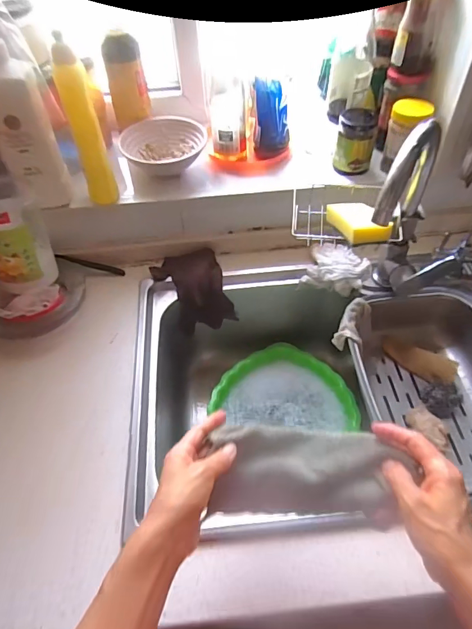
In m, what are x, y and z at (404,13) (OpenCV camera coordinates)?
(0.269, -0.480, 0.691)

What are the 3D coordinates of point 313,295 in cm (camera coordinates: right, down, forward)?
(16.3, -3.9, 91.0)

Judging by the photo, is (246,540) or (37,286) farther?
(37,286)

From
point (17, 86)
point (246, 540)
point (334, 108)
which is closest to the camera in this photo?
point (246, 540)

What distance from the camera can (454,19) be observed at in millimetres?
674

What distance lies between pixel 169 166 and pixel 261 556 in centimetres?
64.9

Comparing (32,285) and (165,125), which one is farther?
(165,125)

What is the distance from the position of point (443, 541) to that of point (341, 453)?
0.398 ft

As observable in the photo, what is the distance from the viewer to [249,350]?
0.962 metres

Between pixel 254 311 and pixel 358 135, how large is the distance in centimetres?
40.1

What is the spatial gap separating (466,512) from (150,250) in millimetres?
652

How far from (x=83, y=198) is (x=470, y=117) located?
661 mm

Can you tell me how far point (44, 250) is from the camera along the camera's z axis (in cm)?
74.5

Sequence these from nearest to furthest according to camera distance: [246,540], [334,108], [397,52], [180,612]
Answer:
1. [180,612]
2. [246,540]
3. [397,52]
4. [334,108]

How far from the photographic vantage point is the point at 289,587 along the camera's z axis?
0.498 m

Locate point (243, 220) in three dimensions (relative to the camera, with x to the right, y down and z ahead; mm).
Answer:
(14, -177, 824)

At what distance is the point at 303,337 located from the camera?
0.940m

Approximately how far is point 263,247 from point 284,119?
9.09 inches

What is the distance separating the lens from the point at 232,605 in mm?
490

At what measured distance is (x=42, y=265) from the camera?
2.447ft

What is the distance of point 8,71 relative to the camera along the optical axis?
603mm

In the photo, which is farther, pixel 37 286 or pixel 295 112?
pixel 295 112

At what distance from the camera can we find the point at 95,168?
2.363 feet
